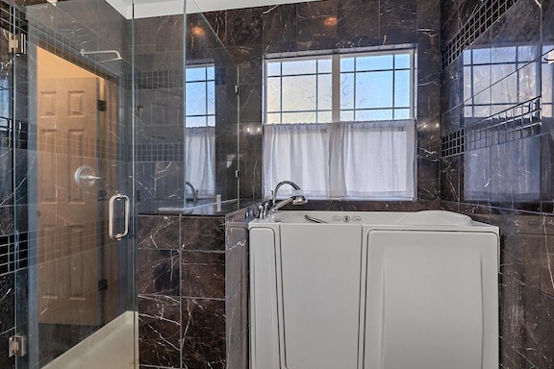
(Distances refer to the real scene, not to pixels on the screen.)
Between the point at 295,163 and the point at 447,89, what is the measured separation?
4.20ft

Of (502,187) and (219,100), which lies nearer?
(502,187)

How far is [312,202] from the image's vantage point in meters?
2.91

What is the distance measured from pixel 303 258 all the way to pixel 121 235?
987mm

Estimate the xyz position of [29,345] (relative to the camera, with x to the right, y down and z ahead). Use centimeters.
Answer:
(-134, 87, 194)

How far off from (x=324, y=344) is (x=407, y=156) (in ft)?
5.40

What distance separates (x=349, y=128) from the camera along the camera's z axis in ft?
9.42

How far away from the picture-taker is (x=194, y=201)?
202 centimetres

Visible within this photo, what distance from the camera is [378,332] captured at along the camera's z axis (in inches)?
70.9

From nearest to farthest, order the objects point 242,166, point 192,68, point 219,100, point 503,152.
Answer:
point 503,152
point 192,68
point 219,100
point 242,166

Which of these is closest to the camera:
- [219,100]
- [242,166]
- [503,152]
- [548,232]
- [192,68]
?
[548,232]

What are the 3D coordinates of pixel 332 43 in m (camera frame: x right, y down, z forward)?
(0.45, -1.15, 2.86)

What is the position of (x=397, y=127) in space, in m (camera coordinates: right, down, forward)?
(0.97, -0.46, 2.81)

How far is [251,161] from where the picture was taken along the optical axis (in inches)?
119

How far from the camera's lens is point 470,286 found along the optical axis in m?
1.74

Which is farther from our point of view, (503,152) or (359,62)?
(359,62)

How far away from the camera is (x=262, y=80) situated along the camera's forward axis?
119 inches

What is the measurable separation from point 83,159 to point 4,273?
70 centimetres

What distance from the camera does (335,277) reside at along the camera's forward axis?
6.03 ft

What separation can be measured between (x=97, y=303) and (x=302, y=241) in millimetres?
1297

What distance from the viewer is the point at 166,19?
1987mm

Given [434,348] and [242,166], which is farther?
[242,166]

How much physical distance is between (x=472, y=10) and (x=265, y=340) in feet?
7.51
